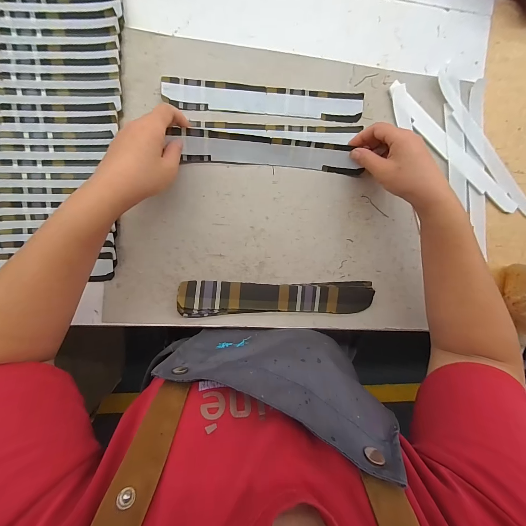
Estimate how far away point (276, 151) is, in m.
0.326
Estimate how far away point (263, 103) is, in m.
0.330
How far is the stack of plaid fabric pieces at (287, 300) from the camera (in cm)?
34.7
